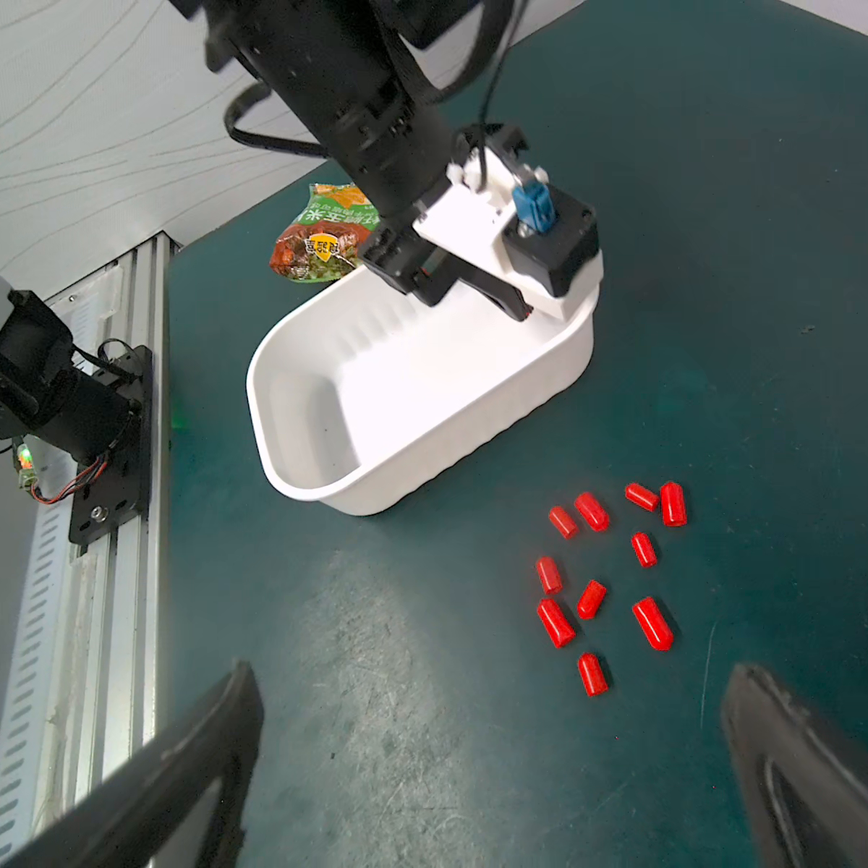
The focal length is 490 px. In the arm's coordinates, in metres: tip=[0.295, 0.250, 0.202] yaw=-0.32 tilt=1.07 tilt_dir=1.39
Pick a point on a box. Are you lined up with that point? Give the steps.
Box: at (456, 451)
Where the gripper would land, going straight down: (579, 749)
Error right in the picture ~ -0.065 m
Error up in the picture ~ 0.160 m
Picture right, in the arm's axes = (cos(yaw), sin(yaw)) = (cos(-0.32), sin(-0.32)) = (0.949, -0.315)
Picture up, in the arm's axes = (-sin(yaw), cos(yaw)) = (0.315, 0.949)
Move = error right * picture right + error up * picture up = -0.065 * (0.949, -0.315) + 0.160 * (0.315, 0.949) = (-0.011, 0.172) m
Target = tip + move = (0.295, 0.250) + (-0.011, 0.172) = (0.284, 0.422) m
Distance to move = sqrt((-0.011)**2 + 0.172**2) = 0.172 m
Lined up (within 0.02 m)? 0.172 >= 0.02, so no
